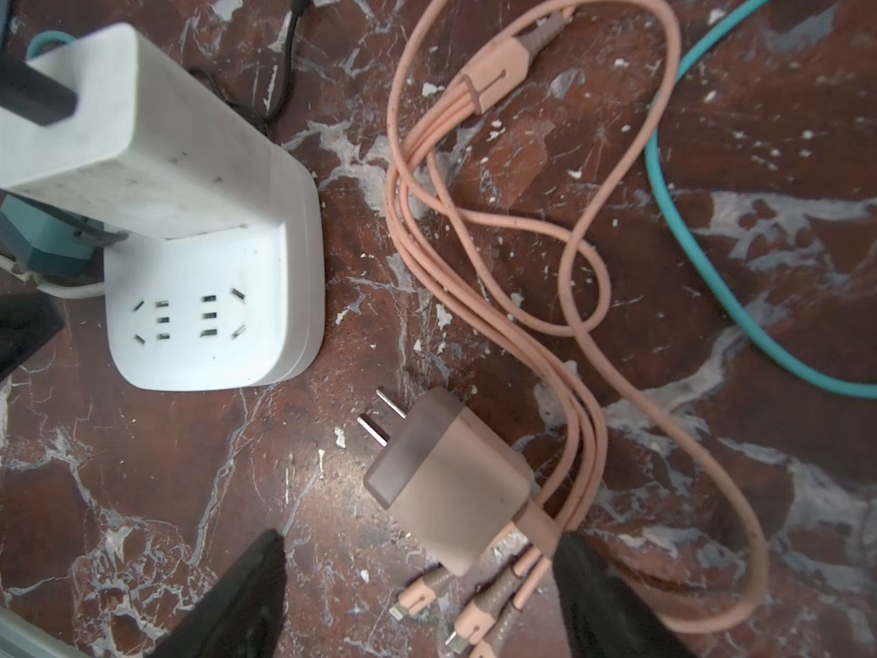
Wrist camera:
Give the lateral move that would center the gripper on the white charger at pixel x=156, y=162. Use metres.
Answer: Just about 0.064 m left.
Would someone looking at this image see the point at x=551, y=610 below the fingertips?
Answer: Yes.
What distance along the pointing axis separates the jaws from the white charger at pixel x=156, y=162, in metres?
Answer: It's 0.044 m.
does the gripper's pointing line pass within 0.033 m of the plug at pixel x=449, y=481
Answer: yes
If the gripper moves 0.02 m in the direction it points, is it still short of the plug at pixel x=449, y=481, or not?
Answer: yes
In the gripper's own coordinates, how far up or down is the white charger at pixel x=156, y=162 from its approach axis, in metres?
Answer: The white charger at pixel x=156, y=162 is 0.079 m up.
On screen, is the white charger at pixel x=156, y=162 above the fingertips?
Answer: Yes.
